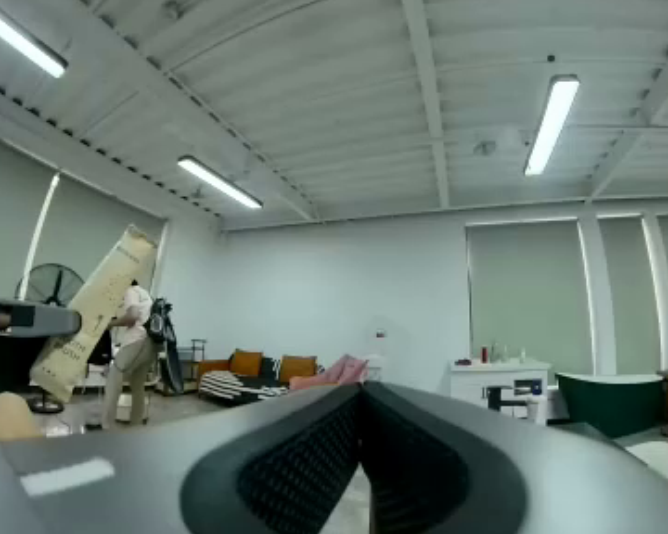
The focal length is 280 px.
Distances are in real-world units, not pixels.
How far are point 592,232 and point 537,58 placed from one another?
2.46 m

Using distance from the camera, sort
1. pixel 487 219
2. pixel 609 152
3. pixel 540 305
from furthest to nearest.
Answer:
pixel 487 219 → pixel 540 305 → pixel 609 152

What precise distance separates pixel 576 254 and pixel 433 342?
209.0 centimetres

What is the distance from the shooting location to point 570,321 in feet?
8.48

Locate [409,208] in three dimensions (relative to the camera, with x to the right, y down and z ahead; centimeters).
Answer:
(94.1, -73.7, 339.3)

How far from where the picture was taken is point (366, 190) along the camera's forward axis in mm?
3334

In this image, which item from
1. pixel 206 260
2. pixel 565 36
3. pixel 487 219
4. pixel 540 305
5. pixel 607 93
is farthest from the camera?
pixel 206 260

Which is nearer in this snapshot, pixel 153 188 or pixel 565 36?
pixel 565 36

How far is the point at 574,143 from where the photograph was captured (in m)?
1.95

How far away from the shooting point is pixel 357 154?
2609mm

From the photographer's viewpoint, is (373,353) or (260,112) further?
(373,353)

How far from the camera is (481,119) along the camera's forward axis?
1.92m

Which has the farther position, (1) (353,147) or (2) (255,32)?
(1) (353,147)

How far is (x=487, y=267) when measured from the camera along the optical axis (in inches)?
122.31

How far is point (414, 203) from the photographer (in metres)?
3.38

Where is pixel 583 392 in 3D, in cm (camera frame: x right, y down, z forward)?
(224.3, 120.2, 189.6)

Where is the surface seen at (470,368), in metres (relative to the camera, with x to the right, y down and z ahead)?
(1.305, 1.005, 2.470)

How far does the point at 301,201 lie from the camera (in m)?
3.61

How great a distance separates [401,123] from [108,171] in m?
3.47

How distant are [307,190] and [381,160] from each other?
112.6 cm

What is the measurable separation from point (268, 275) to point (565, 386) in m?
3.98

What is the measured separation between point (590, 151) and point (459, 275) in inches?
78.90

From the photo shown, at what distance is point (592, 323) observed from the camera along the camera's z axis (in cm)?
245.7
